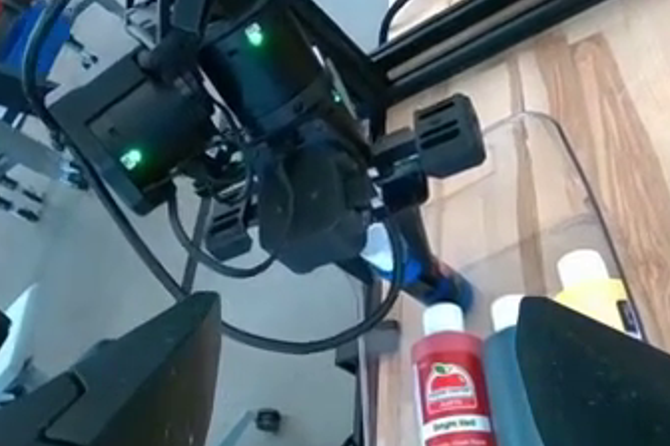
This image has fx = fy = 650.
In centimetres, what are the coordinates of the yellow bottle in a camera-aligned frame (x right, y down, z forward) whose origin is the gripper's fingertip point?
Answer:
(15.2, 3.1, 25.8)
